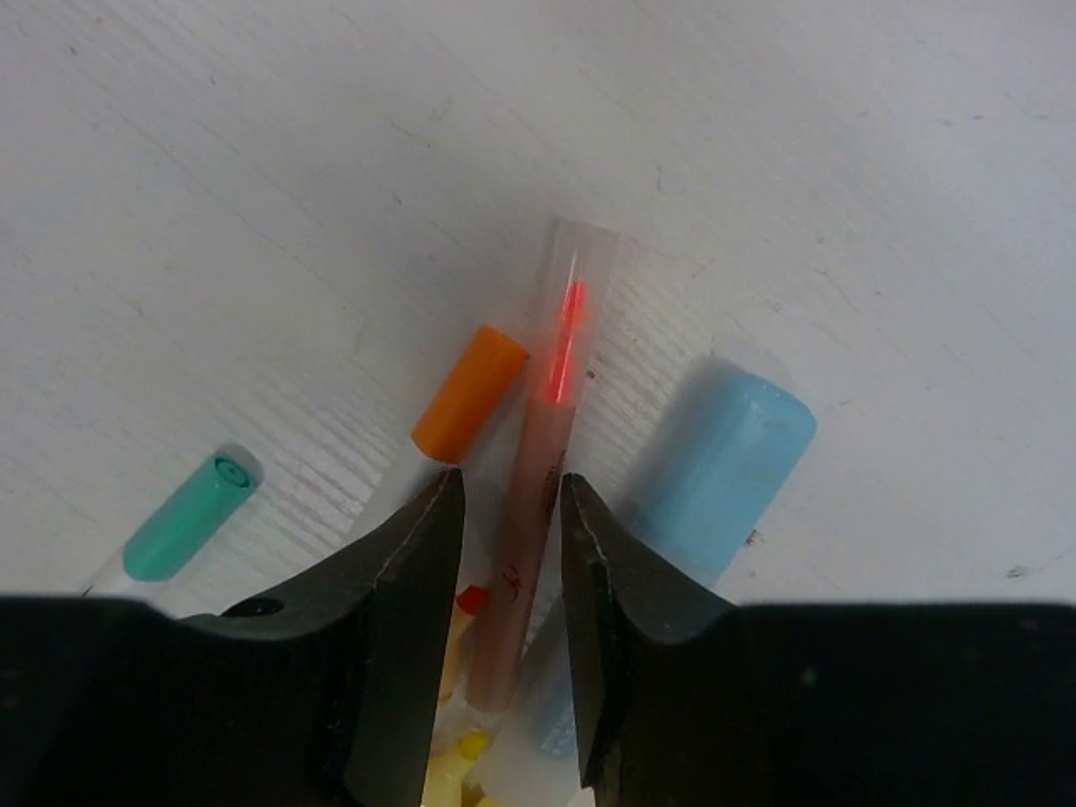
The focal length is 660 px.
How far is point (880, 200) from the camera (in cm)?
14.7
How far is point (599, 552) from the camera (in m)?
0.10
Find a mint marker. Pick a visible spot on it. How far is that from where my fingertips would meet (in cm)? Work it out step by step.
Where the fingertips would meet: pixel (510, 487), depth ≈ 14.9 cm
Mint marker: pixel (185, 522), depth ≈ 14.4 cm
Ahead = object depth − fingertip depth = 14.4 − 14.9 = -0.5 cm
Right of the fingertips ≈ -7.2 cm
Down from the fingertips ≈ 0.7 cm
Straight-line distance = √(ahead² + right² + down²) = √((-0.5)² + (-7.2)² + 0.7²) = 7.3 cm
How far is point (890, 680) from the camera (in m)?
0.03
